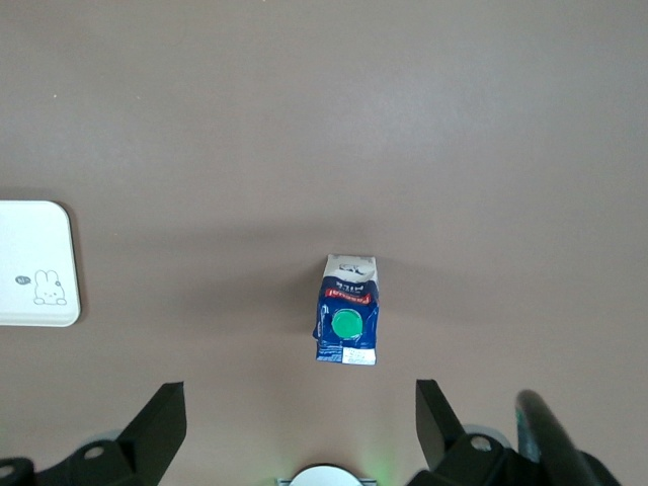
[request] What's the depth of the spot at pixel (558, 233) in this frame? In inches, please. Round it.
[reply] 23 in
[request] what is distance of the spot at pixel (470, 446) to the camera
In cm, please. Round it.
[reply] 10 cm
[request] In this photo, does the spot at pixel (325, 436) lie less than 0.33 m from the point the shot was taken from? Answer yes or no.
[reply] No
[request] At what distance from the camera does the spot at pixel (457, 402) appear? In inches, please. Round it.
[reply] 26 in
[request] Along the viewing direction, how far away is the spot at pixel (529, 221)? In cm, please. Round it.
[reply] 59 cm
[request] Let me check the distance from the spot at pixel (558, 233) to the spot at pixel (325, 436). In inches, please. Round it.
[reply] 20 in
